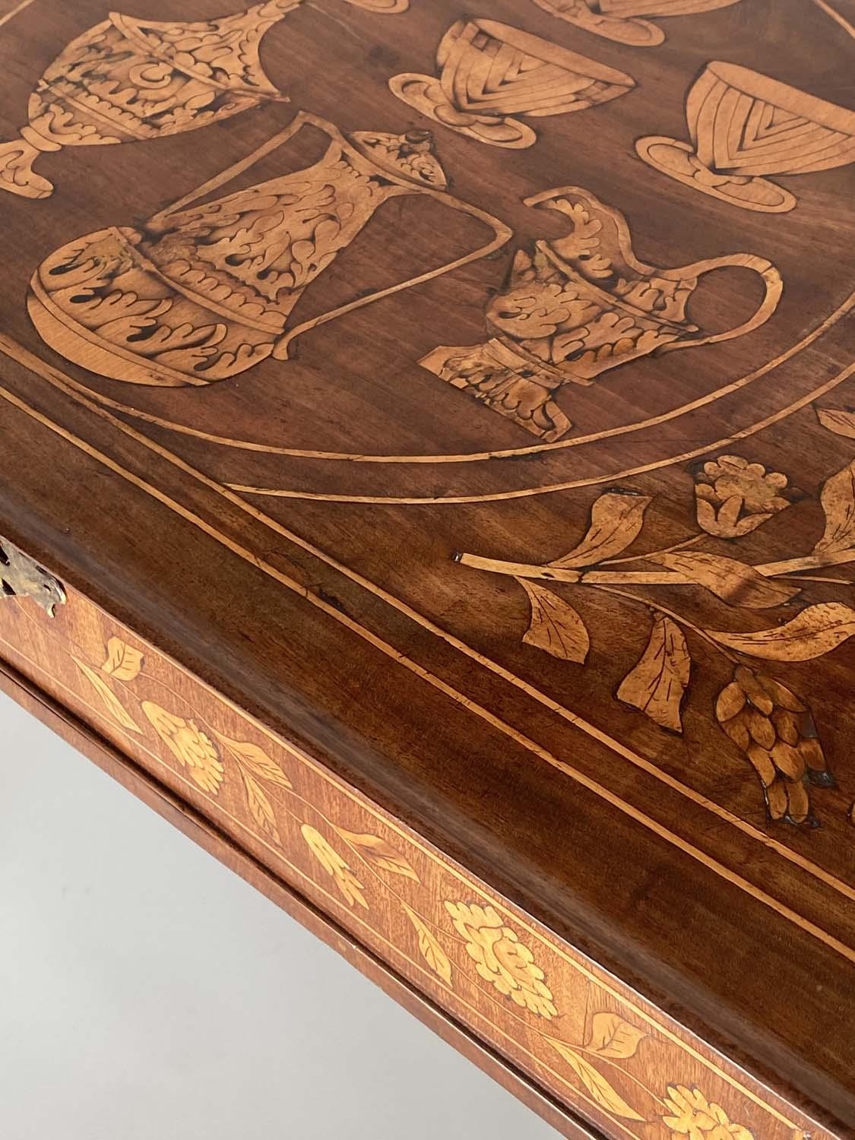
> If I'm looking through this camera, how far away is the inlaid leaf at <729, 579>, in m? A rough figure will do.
0.62 metres
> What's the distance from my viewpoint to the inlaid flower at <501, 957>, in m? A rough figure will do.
0.59 metres
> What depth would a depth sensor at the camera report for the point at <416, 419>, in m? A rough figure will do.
0.66 metres
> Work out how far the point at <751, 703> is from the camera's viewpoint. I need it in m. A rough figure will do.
0.60 metres
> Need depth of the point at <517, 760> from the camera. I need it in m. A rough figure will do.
0.59 metres
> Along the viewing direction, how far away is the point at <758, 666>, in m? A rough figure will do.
0.61 metres
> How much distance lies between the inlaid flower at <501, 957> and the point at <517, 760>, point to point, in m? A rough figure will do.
0.06 metres
